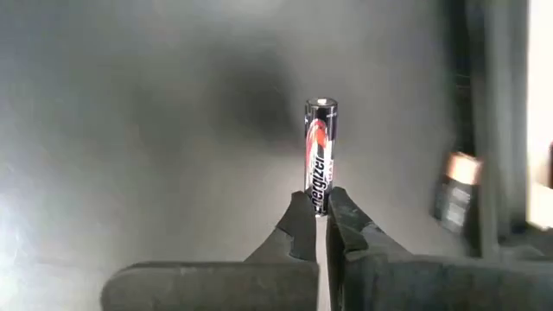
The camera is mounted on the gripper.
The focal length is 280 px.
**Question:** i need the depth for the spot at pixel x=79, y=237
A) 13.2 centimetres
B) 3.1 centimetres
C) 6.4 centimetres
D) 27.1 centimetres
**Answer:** A

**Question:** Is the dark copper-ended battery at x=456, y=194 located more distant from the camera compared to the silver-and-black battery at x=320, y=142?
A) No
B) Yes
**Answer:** B

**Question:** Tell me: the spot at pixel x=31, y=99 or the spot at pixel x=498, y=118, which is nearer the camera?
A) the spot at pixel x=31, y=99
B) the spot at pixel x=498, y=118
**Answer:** A

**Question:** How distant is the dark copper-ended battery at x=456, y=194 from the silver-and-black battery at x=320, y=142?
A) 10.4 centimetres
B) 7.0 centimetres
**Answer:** A

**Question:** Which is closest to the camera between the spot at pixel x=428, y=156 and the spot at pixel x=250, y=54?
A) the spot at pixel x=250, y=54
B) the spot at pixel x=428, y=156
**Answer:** A

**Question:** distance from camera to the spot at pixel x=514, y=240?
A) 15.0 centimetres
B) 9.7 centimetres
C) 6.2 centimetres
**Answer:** A

